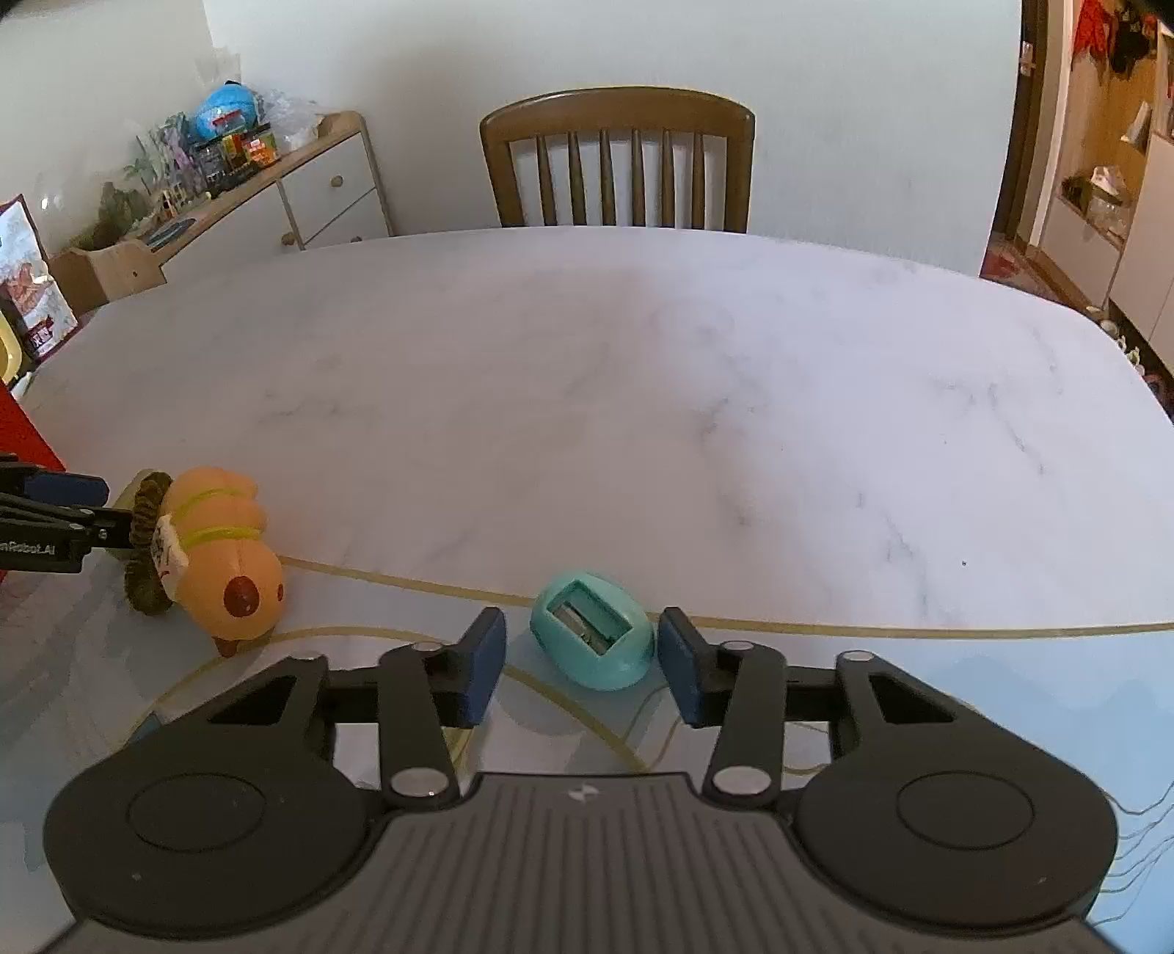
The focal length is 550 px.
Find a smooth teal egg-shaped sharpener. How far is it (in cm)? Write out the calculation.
Position in the image: (596, 634)
Opposite edges: (548, 585), (640, 677)
Size in pixels = √((640 - 548)² + (677 - 585)²) = 130 px
True size ≈ 3.8 cm
Depth = focal length · true size / size in pixels = 550 · 3.8 / 130 = 16.1 cm
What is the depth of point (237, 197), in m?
0.623
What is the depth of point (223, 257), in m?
0.611
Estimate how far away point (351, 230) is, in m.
0.906
